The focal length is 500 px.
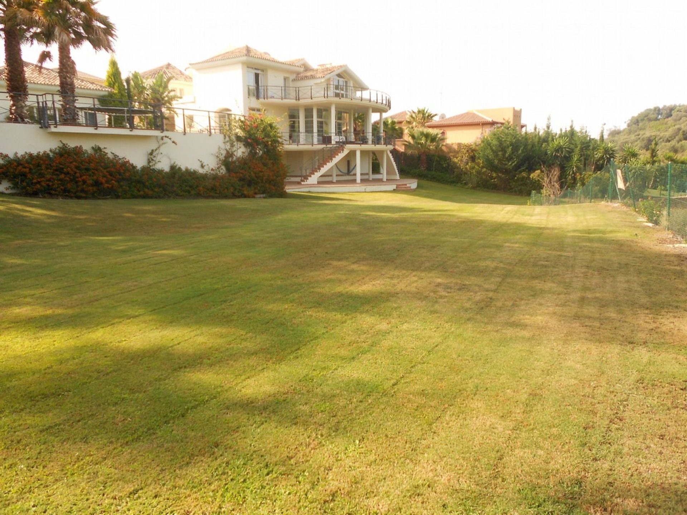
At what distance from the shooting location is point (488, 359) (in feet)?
15.0

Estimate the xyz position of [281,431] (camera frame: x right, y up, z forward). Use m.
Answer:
(-0.42, -1.19, 3.40)

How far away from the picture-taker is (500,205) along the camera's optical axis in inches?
873

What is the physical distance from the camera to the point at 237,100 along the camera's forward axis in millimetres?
36406

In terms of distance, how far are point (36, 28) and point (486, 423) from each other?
75.6ft

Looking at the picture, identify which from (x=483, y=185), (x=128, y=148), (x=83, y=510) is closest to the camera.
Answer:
(x=83, y=510)

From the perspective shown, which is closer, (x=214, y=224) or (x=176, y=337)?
(x=176, y=337)

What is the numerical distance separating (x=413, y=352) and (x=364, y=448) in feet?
5.18

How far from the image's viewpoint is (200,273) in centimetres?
749

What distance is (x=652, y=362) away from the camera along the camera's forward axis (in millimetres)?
4543

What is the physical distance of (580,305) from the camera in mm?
6199

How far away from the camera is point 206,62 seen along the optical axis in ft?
123

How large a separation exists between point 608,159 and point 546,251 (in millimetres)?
33677

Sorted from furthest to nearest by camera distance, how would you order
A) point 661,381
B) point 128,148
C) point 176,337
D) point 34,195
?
point 128,148, point 34,195, point 176,337, point 661,381

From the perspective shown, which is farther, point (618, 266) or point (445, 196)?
point (445, 196)

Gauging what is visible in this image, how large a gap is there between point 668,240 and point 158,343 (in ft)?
34.4

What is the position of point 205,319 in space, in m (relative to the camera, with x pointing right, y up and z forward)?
(-1.51, -0.68, 5.47)

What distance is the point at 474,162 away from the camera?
4341 cm

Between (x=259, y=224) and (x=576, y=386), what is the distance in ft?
34.2

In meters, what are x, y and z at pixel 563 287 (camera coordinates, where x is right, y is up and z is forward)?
(3.10, -0.43, 7.02)

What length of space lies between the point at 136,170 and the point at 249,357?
54.6 feet

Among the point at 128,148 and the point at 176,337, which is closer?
the point at 176,337

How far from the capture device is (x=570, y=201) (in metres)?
24.9
